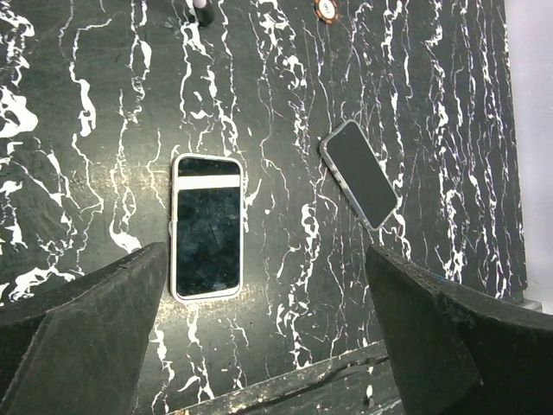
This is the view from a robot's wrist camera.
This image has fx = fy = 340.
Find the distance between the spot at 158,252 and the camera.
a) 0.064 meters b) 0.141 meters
b
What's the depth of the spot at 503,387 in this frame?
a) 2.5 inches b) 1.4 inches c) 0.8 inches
a
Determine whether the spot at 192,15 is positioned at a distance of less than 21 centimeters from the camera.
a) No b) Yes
a
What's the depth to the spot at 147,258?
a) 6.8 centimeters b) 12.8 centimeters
b
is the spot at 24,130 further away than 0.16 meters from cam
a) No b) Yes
b
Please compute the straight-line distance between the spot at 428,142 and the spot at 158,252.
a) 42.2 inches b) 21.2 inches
b
